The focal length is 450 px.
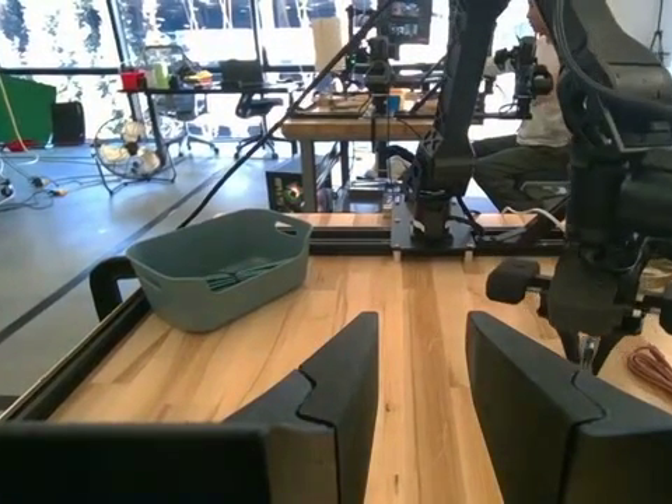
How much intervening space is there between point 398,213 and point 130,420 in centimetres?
51.0

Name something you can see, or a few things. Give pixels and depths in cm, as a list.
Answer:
- pale bin (220, 263): 66.6 cm

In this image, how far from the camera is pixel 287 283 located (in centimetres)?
59.7

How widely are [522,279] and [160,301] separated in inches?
15.57

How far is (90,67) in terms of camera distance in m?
4.330

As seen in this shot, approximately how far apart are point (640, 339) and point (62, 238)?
3.417 metres

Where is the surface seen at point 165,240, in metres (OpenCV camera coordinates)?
(-0.215, -0.015, 0.605)

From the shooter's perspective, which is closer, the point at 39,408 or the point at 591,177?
the point at 591,177

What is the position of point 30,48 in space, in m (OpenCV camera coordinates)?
(-2.706, -1.816, 4.339)

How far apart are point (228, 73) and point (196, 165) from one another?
1299 millimetres

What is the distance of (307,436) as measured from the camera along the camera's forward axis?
4.6 cm

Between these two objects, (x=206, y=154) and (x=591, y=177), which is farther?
(x=206, y=154)

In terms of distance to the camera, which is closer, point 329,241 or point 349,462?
point 349,462

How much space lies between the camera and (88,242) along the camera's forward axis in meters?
3.050

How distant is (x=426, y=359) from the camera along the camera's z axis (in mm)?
467

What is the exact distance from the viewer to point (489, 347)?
0.085 meters

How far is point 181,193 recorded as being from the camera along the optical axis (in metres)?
3.887

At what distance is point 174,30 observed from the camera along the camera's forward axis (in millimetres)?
4152
